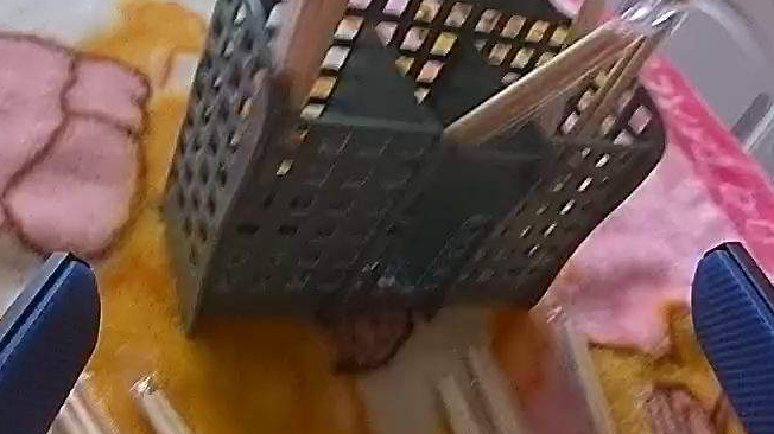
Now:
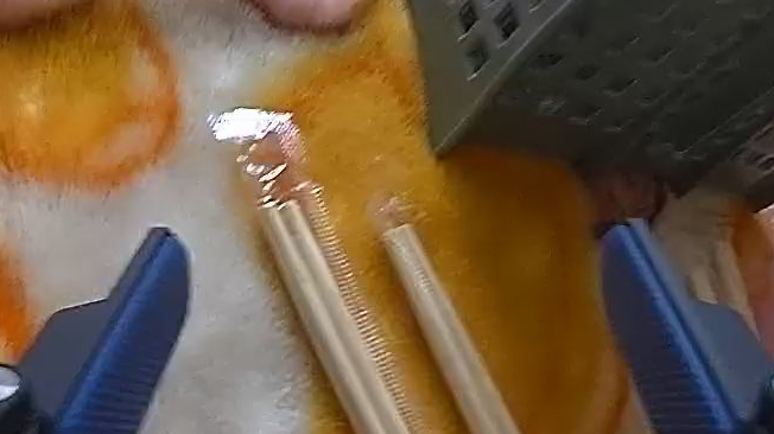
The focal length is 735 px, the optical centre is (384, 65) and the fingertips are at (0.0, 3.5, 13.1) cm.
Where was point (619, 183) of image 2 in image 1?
[362, 322]
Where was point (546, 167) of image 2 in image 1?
[286, 325]
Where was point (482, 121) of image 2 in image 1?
[207, 305]
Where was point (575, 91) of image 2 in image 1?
[275, 270]
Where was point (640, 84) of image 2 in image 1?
[329, 253]
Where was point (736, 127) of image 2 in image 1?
[451, 257]
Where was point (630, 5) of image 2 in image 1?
[276, 206]
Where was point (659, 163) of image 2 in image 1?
[394, 298]
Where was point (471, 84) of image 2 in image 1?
[193, 280]
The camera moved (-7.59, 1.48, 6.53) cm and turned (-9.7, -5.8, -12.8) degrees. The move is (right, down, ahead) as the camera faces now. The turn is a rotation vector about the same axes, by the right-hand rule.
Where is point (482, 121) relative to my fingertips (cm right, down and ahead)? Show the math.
Match in image 1: (207, 305)
Lens distortion: significant, but it mostly cancels in the depth
Without the rotation = (207, 305) rotated by (9.7, 5.8, 12.8) degrees = (256, 137)
Disparity in x = 256 - 482 = -226 px
Pixels from centre = 256 - 384 = -128 px
Depth = (focal length * move right - pixels from centre * move ahead) / disparity = (735 * (-7.59) - (-128) * 6.53) / (-226) = (-5578.65 - (-835.84)) / (-226) = -4742.81 / (-226) = 21.0 cm
Right of the camera = (x - centre x) * depth / focal length = (482 - 384) * 21.0 / 735 = 2.8 cm
Down from the camera = (y - centre y) * depth / focal length = (121 - 65) * 21.0 / 735 = 1.6 cm
From the fingertips = (right, down, depth) - fingertips = (2.8, 1.6, 21.0) - (0.0, 3.5, 13.1) = (2.8, -1.9, 7.9) cm
Would the fingertips close on that exact spot? no
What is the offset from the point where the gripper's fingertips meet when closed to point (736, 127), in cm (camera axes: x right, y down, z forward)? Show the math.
Match in image 1: (451, 257)
Lens distortion: too large to triangulate
Depth by eye ~ 22.7 cm
Right of the camera ~ 11.9 cm
Down from the camera ~ 2.1 cm
From the fingertips = (right, down, depth) - fingertips = (11.9, 2.1, 22.7) - (0.0, 3.5, 13.1) = (11.9, -1.4, 9.6) cm
Would the fingertips close on that exact spot? no
